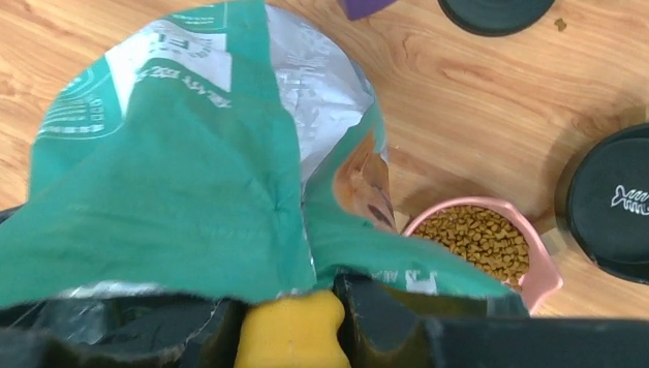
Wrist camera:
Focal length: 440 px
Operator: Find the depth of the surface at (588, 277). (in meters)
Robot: 0.411 m.
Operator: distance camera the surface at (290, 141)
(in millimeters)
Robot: 132 mm.
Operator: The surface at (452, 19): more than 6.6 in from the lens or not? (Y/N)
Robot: Y.
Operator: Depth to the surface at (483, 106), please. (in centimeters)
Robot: 41.7 cm.
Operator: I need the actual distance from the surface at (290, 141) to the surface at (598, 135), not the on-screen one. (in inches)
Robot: 14.7 in.
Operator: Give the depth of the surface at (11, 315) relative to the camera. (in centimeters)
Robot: 8.7 cm.
